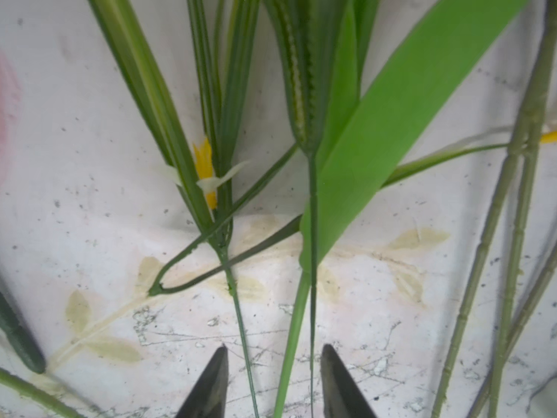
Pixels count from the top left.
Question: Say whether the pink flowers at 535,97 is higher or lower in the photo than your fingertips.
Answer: The pink flowers at 535,97 is higher in the photo.

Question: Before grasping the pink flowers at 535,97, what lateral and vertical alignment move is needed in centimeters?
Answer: Move 9.8cm right and 8.3cm up.

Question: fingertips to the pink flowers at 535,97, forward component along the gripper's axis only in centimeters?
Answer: 4.1cm.

